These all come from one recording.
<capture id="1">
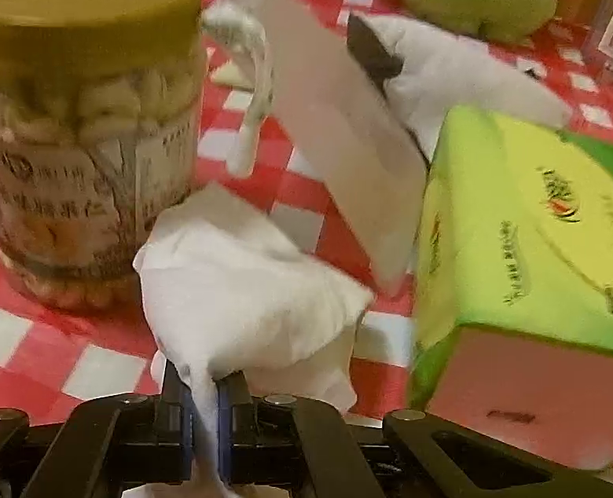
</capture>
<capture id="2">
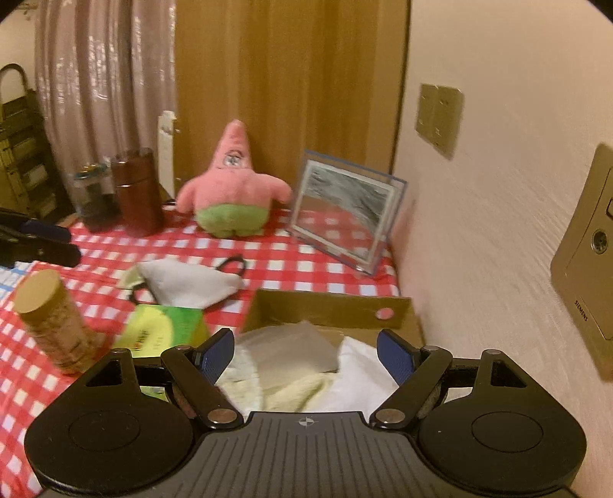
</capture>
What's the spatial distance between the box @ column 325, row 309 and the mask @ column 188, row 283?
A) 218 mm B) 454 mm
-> A
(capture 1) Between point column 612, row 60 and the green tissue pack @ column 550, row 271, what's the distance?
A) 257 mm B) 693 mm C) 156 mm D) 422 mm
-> D
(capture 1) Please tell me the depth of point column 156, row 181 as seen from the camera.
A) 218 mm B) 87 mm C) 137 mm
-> A
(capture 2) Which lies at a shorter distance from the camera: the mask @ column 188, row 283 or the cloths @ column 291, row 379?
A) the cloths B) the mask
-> A
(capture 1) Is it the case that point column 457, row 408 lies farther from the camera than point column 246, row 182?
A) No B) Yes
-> A
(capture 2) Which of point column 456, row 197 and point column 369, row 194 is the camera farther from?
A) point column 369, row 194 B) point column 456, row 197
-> A
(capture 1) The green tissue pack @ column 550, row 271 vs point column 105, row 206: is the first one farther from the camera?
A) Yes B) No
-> B
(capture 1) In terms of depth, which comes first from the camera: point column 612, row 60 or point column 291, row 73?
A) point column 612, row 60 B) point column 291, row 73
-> B
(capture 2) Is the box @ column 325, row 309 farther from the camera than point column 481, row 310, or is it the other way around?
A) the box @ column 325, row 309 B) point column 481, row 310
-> A
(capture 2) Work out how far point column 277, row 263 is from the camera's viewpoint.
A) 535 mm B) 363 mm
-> A
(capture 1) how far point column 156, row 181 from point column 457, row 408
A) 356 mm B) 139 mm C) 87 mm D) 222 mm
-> B
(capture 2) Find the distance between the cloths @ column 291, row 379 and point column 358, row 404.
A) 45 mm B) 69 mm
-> B
